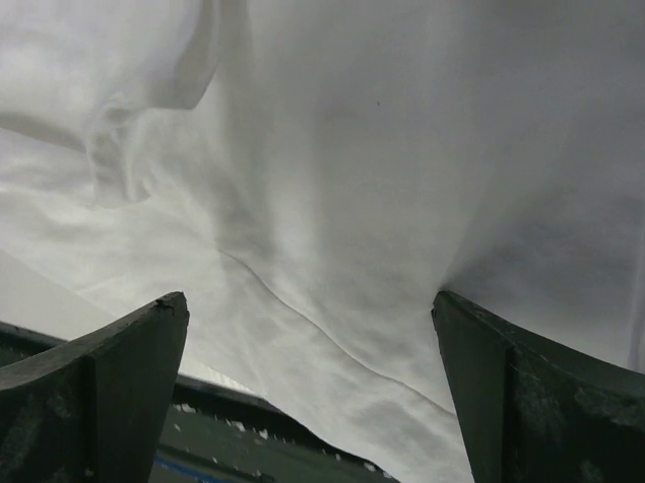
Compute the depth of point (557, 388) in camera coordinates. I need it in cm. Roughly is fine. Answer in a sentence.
From the viewpoint of this photo, point (557, 388) is 7 centimetres away.
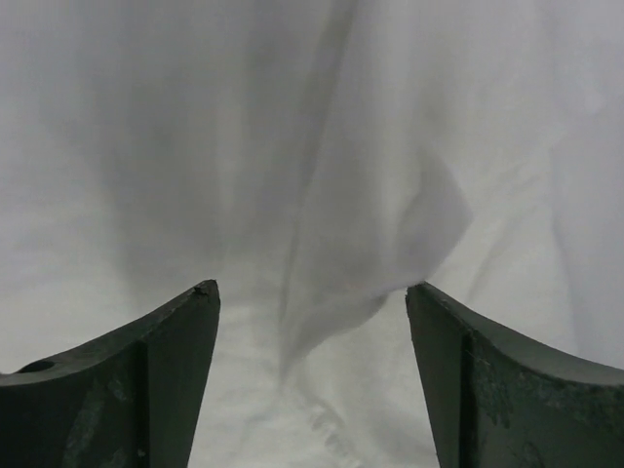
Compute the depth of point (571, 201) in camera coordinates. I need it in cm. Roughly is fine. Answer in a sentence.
From the viewpoint of this photo, point (571, 201) is 17 centimetres away.
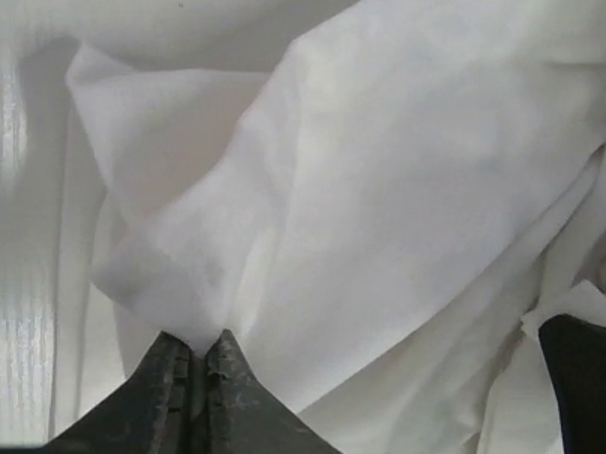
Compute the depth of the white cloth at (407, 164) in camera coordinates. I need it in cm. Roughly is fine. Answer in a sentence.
From the viewpoint of this photo, the white cloth at (407, 164) is 22 centimetres away.
